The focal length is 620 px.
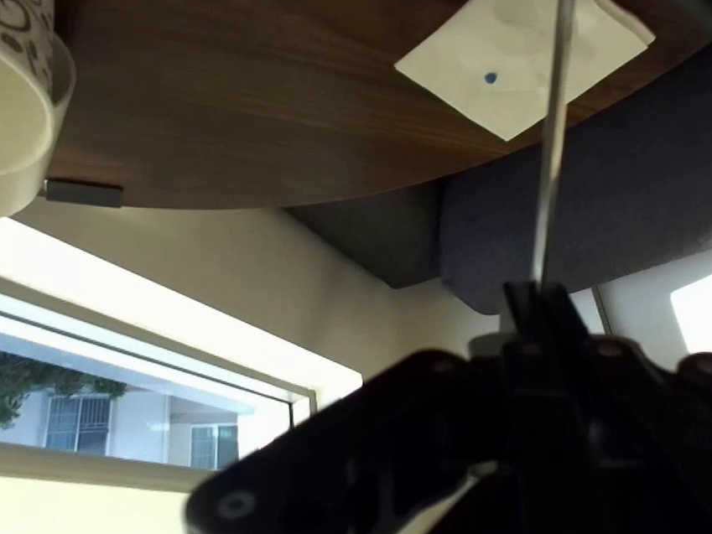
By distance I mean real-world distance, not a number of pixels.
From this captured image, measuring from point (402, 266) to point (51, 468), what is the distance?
957mm

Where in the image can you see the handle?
(553, 153)

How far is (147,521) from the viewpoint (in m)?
0.968

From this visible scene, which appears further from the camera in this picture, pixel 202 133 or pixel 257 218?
pixel 257 218

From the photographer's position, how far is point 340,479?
0.093 meters

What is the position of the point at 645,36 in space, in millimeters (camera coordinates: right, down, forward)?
(185, -148, 375)

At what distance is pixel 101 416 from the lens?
1.227 meters

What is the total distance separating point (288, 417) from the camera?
158.0 centimetres

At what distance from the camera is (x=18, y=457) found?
82.2 cm

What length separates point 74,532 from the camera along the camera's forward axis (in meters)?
0.871

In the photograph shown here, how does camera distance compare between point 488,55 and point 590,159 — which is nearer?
point 488,55

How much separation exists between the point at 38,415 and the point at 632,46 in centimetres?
111.3

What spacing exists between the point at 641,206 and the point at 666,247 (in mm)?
131

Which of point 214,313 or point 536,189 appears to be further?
point 536,189

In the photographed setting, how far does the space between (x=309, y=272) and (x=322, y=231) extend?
101 millimetres

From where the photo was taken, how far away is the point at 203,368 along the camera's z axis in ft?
4.226

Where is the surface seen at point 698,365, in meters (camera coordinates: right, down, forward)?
(0.067, 0.019, 0.114)

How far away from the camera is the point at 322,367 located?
1.441 metres
